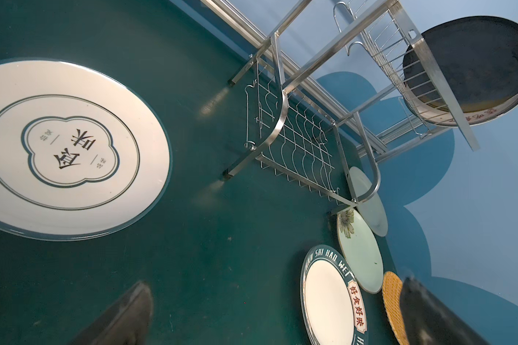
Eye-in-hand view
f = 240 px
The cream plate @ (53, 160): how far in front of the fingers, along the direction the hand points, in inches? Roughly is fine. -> 6 inches more.
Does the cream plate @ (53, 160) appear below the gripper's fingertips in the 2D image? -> No.
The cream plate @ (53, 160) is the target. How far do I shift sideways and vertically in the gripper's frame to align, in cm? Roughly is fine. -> You'd move 23 centimeters left and 4 centimeters down.
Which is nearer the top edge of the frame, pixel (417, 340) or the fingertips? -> The fingertips are nearer the top of the frame than pixel (417, 340).
